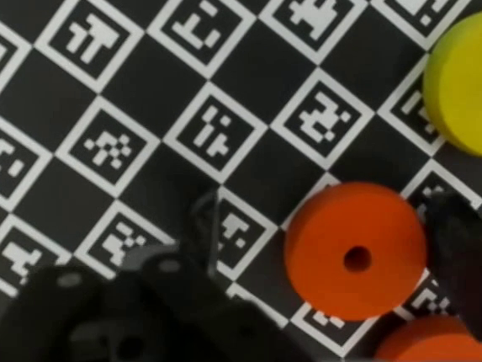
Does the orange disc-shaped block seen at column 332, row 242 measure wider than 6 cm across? no
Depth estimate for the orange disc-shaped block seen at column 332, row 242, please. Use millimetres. I'd estimate 158 mm.
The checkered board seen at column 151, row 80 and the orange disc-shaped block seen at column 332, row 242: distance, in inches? About 2.4 in apart.
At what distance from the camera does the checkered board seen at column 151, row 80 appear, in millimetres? 157 mm.
